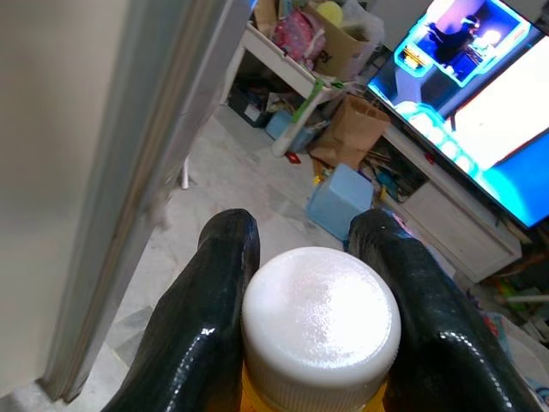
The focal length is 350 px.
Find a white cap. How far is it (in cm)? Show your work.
Position in the image: (321, 319)
Edge pixels: (244, 329), (400, 329)
Apparent size = 400 − 244 = 156 px
Physical size ≈ 2.8 cm
Distance from the camera = focal length × physical size ÷ apparent size = 350 × 2.8 ÷ 156 = 6.3 cm
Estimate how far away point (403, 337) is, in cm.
6.1
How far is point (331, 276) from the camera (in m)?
0.067
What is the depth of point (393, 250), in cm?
7.3
